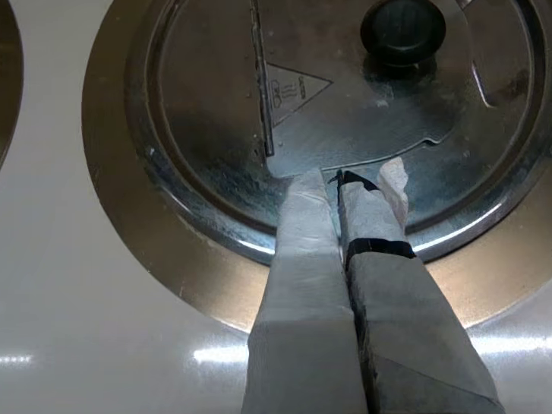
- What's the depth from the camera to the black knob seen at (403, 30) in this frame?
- Close to 24.8cm.
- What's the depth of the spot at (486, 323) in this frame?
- Close to 22.3cm.
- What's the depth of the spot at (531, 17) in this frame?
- Close to 25.6cm.
